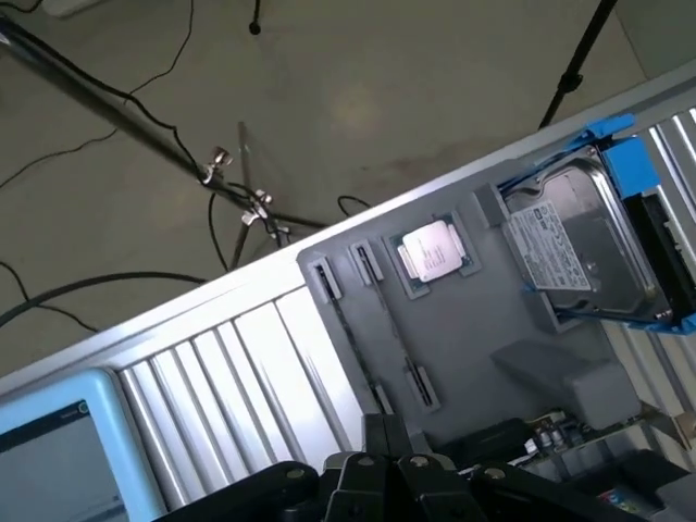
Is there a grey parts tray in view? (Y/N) Y
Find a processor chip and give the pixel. 434,249
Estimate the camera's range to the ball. I can't spot any ball.
